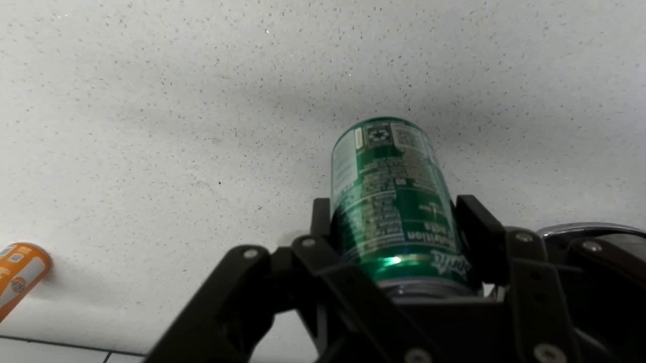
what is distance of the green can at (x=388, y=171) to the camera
148 mm
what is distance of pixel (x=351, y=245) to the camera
131 mm
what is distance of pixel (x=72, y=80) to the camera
363 mm
